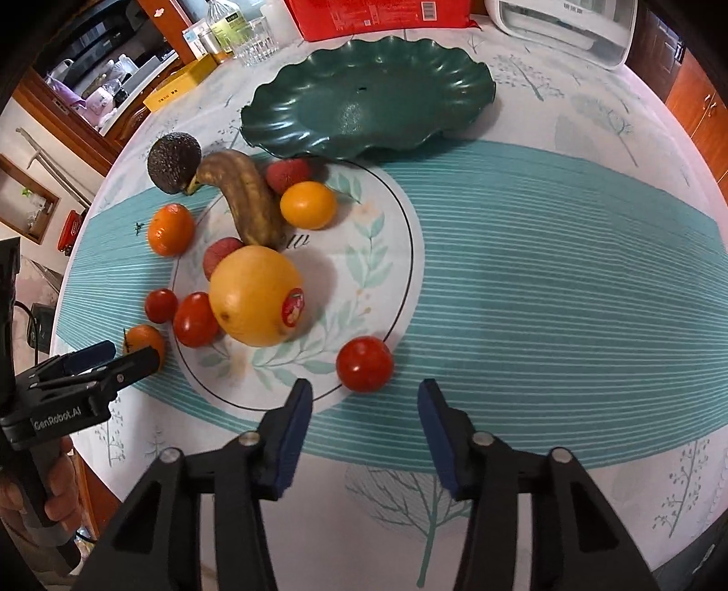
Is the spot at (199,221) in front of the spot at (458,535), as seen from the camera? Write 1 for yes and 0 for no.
0
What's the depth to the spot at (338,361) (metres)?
0.135 m
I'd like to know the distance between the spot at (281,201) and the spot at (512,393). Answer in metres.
0.178 m
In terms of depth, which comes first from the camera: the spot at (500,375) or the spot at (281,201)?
The spot at (500,375)
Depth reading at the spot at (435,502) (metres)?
0.121 m
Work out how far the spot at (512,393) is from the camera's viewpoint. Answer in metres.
0.129 m
